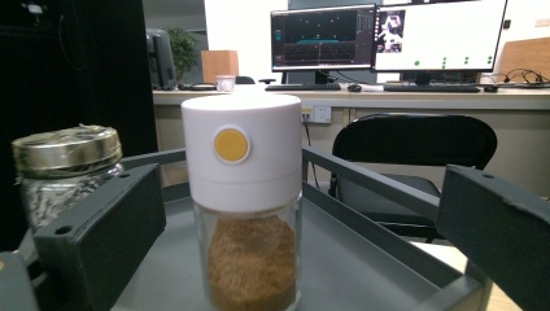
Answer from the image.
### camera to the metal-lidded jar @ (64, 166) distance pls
0.18 meters.

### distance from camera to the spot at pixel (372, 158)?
0.88 meters.

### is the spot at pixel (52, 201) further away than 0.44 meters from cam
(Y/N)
N.

